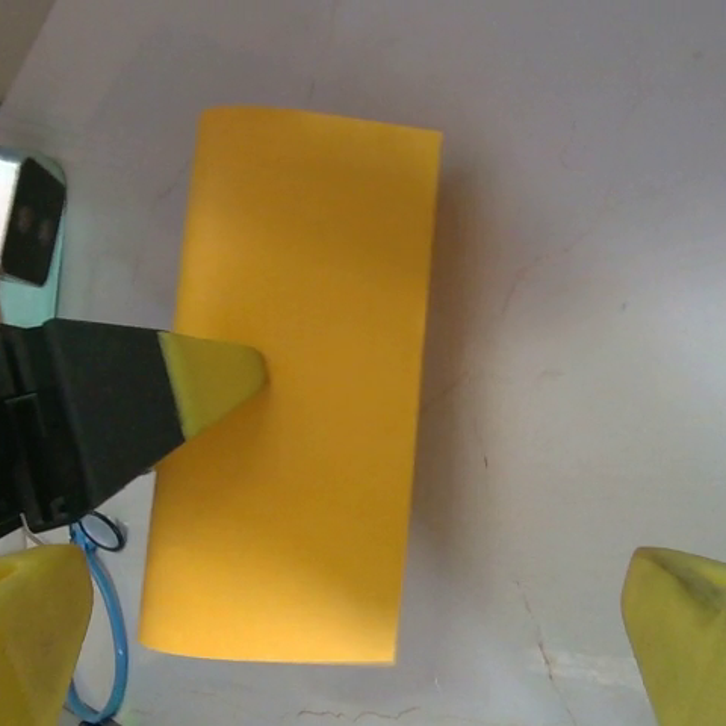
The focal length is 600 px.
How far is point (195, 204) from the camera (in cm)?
21.8
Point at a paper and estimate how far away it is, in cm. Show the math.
Position in the image: (277, 551)
Opposite edges: (265, 660), (322, 116)
Apparent size = √((322 − 265)² + (660 − 116)²) = 547 px
True size ≈ 19.6 cm
Distance = focal length × true size / apparent size = 600 × 19.6 / 547 = 21.5 cm
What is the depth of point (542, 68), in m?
0.221
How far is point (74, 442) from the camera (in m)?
0.178
